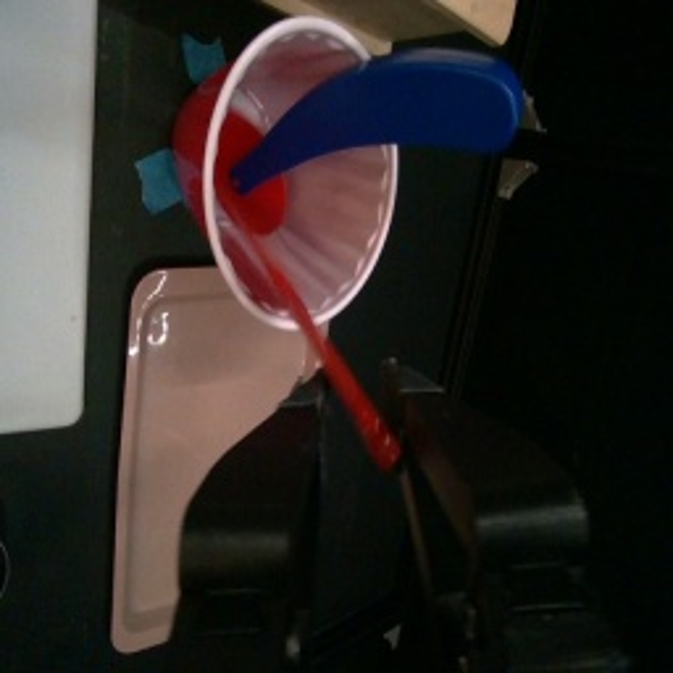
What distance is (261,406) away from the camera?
1.106 ft

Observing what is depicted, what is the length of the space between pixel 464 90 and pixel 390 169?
0.196 feet

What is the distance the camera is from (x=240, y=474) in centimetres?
8.3

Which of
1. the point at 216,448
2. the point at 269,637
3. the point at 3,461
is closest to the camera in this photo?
the point at 269,637

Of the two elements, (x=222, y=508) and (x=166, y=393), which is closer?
(x=222, y=508)

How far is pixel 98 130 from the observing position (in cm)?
22.0

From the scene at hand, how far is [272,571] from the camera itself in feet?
0.230

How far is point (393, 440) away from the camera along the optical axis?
0.123 metres

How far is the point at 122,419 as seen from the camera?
270 millimetres

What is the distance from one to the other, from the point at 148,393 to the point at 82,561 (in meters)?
0.100

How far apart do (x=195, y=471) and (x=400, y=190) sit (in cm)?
24.6

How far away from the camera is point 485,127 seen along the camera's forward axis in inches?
5.80

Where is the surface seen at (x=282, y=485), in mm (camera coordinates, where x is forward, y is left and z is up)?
(80, 11, -22)

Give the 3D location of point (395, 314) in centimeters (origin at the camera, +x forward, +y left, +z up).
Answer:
(40.8, -5.6, 1.7)

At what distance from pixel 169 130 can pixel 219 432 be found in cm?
16.7

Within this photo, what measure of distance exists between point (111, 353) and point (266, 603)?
228 millimetres

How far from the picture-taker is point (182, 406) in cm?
29.4

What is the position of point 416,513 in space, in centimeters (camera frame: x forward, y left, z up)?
(11.3, -2.1, -3.7)

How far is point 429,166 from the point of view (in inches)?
14.97

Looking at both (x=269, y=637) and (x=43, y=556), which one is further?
(x=43, y=556)

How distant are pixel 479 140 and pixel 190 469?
265 mm

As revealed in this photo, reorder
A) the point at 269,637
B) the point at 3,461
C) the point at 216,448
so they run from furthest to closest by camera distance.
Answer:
the point at 216,448 → the point at 3,461 → the point at 269,637

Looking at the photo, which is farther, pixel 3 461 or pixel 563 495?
pixel 3 461
